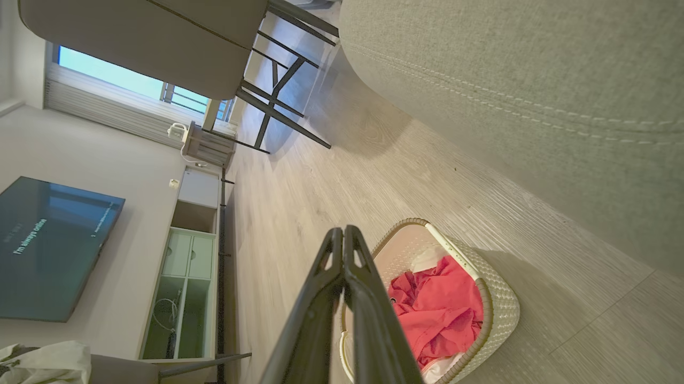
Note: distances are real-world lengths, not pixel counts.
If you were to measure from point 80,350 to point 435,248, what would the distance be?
1.26 meters

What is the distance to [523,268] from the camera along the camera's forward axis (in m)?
0.41

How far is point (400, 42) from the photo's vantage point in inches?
10.52

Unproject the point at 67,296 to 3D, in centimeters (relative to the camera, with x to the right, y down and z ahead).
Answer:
(-153.8, 60.4, 140.6)

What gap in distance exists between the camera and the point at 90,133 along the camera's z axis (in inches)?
109.34

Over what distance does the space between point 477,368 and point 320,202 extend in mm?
731

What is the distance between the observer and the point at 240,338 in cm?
144.1

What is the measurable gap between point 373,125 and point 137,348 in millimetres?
1810

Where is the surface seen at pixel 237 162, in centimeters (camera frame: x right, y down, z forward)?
(-113.9, -30.6, 288.8)

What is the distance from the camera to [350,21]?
0.37 m

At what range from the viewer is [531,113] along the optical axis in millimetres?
163

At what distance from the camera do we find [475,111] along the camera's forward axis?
7.99 inches

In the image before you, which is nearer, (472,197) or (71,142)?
(472,197)

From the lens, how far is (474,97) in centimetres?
19.8

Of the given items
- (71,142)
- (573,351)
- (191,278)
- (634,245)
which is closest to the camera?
(634,245)

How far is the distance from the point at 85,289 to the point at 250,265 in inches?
41.24

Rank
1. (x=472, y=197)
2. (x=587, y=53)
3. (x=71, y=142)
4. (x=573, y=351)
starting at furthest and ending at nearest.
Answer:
(x=71, y=142), (x=472, y=197), (x=573, y=351), (x=587, y=53)

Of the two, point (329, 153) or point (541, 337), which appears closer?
point (541, 337)

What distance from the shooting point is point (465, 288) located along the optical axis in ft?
1.34

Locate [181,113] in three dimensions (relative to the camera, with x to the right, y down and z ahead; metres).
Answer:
(-1.999, -0.961, 3.269)

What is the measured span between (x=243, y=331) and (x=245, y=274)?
0.35 meters

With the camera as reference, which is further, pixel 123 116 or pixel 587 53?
pixel 123 116

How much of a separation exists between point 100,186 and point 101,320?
134.7 cm
